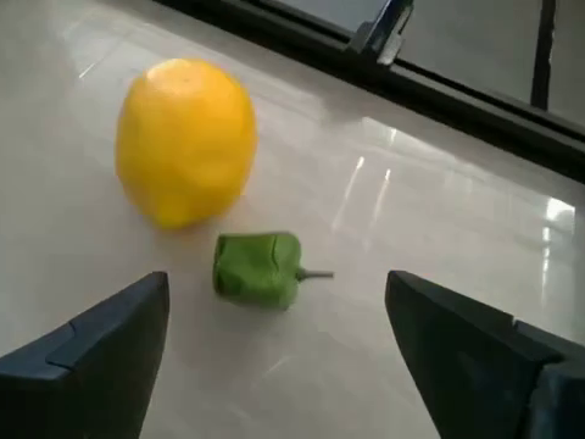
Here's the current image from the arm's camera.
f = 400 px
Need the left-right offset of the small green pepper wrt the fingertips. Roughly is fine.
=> 6 mm to the left.
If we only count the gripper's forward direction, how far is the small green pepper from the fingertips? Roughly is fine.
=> ~28 mm.
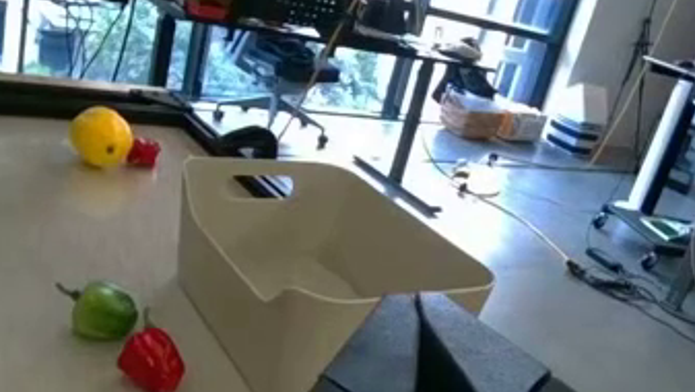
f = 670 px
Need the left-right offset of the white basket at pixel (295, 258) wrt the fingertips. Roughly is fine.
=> 63 mm to the left.
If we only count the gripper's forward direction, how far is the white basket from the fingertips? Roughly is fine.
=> ~385 mm.
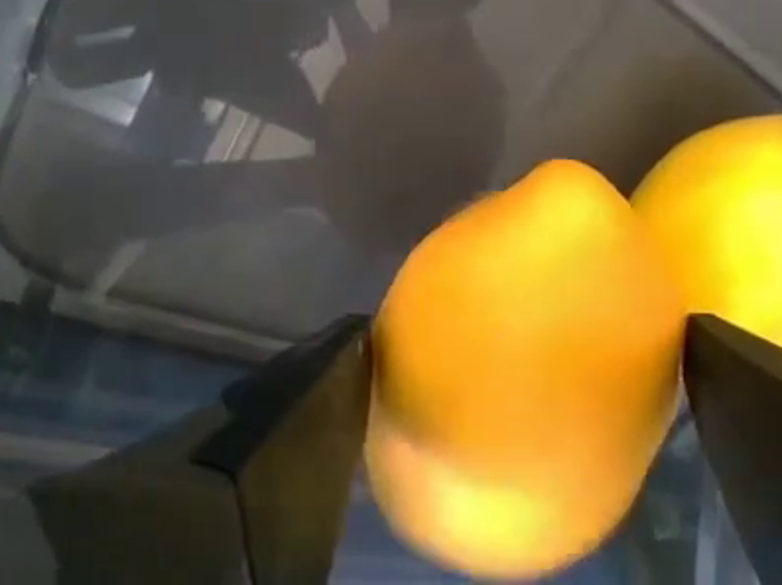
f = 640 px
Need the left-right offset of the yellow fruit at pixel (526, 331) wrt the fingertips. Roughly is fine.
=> 3 mm to the left.
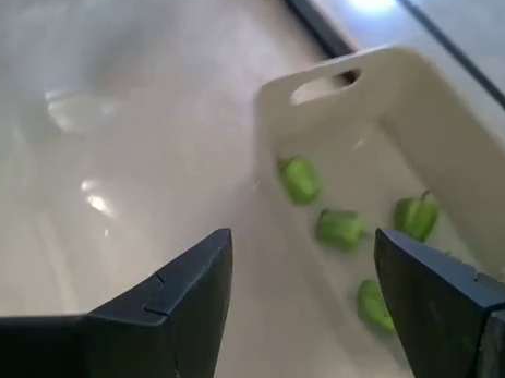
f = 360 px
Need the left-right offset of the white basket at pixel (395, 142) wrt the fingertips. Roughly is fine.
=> 90 mm to the right.
